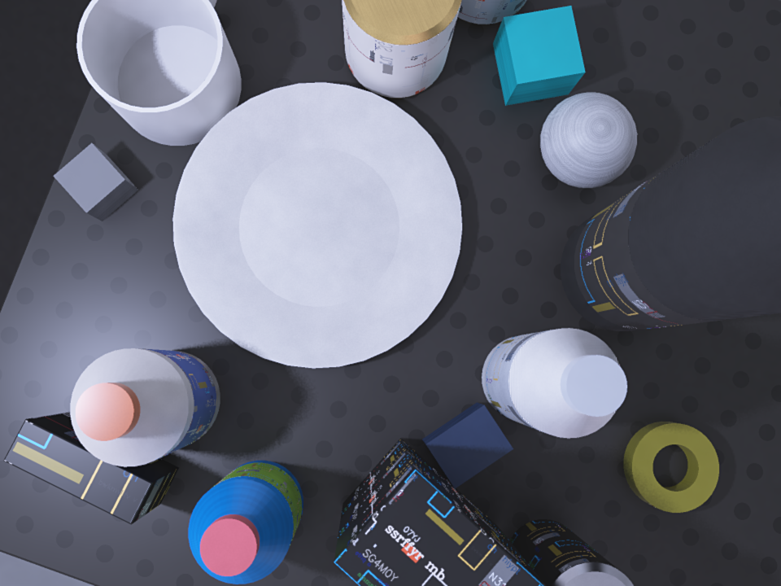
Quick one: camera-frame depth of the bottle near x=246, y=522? 449 mm
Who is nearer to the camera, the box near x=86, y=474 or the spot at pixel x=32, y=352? the box near x=86, y=474
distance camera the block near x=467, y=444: 551 mm
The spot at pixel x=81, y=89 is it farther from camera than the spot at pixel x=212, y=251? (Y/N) Y
